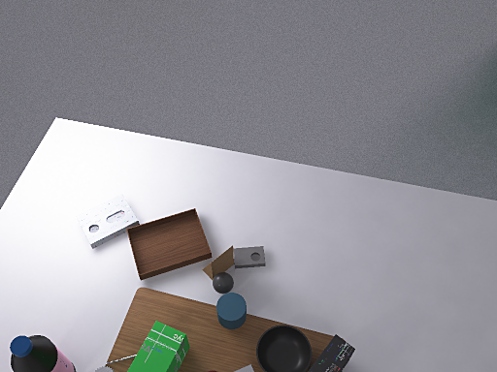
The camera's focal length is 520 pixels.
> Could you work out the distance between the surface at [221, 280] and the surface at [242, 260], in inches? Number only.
3
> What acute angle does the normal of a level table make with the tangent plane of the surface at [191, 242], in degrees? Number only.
90
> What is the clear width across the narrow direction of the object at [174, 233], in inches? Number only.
4
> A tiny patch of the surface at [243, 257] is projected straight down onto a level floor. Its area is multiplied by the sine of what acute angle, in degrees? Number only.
90
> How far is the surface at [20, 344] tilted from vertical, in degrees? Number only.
90
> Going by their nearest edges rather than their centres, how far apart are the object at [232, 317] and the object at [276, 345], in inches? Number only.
2
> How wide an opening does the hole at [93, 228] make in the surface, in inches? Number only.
1
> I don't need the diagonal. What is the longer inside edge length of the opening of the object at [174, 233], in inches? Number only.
6
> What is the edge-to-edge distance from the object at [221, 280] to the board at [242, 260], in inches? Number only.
1
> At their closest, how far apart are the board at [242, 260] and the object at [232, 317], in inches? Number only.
3
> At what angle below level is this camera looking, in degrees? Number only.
55
